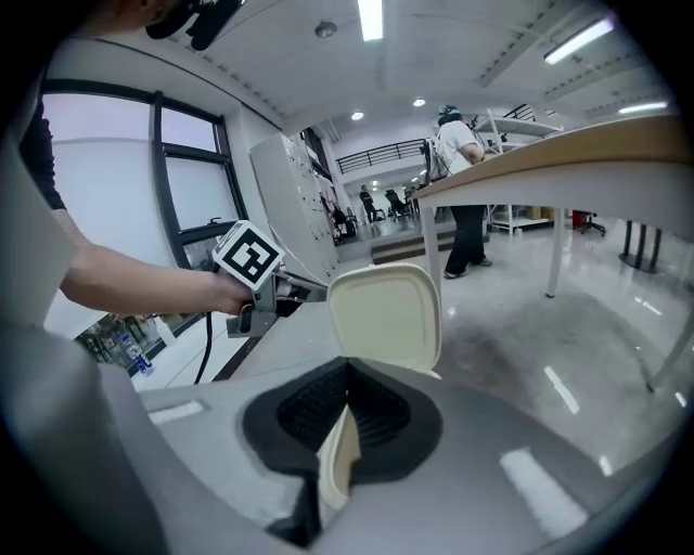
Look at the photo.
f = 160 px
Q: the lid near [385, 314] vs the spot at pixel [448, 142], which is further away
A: The spot at pixel [448, 142]
